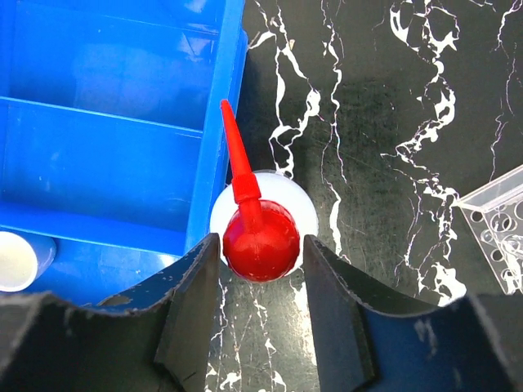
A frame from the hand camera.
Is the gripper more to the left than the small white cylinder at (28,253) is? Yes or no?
no

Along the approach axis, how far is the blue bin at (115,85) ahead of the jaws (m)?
About 0.155 metres.

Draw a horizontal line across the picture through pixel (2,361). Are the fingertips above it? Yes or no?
Yes.

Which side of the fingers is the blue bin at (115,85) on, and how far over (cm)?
About 11.8 centimetres left.

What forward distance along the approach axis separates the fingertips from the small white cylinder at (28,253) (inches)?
1.5 inches in the pointing direction.

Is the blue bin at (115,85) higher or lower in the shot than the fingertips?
In the shot, the blue bin at (115,85) appears higher than the fingertips.

